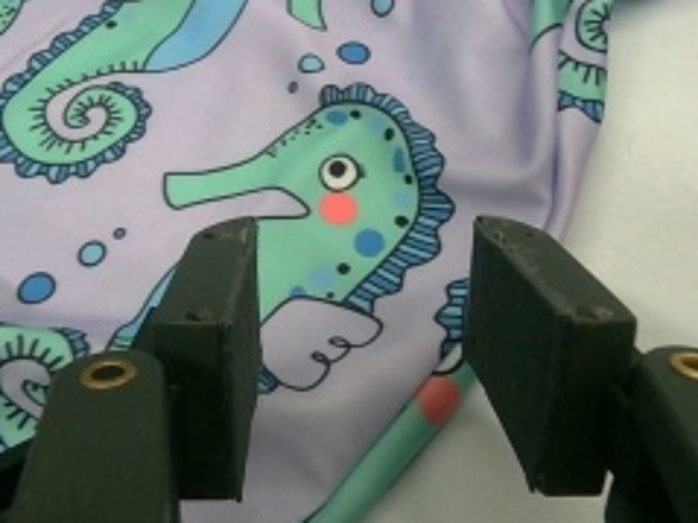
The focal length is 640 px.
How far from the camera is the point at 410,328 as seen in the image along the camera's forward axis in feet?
0.374

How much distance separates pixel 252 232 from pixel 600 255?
0.073 m

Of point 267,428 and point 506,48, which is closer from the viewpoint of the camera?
point 267,428

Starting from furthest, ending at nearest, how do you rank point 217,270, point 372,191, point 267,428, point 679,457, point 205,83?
point 205,83
point 372,191
point 267,428
point 217,270
point 679,457

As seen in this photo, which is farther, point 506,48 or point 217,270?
point 506,48

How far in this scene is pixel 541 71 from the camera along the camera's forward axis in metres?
0.144

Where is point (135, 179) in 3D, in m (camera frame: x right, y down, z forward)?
(-0.048, -0.018, 0.142)

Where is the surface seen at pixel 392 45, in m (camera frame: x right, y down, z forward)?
(0.010, -0.051, 0.154)

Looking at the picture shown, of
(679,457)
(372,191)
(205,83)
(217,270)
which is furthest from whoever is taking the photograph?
(205,83)

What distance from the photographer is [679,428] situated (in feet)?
0.206

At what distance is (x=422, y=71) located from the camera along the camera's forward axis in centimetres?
14.9

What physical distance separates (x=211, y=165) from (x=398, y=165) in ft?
0.137

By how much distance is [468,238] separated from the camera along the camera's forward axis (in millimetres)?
124

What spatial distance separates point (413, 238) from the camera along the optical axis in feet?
0.413

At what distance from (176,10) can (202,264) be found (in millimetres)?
102

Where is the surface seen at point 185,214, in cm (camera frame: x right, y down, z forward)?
(-3.5, -1.0, 13.6)

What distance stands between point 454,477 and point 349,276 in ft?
0.136

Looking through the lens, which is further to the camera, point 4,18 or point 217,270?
point 4,18

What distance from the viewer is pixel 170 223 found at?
0.445 feet

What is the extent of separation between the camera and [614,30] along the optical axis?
163 mm

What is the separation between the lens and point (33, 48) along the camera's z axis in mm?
164

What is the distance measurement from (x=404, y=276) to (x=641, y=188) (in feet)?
0.191

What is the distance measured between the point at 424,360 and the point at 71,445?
2.59 inches
